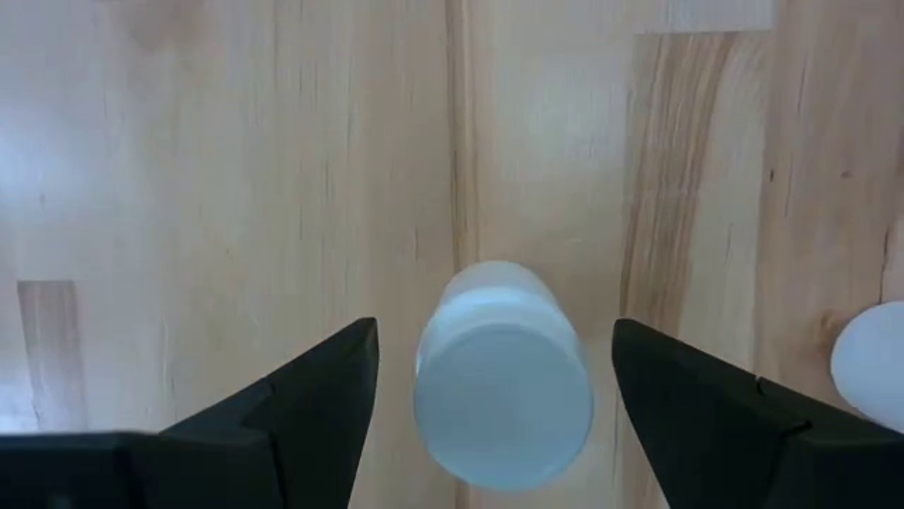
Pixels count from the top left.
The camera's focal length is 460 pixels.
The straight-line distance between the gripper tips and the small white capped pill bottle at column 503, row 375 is 2.0 centimetres.
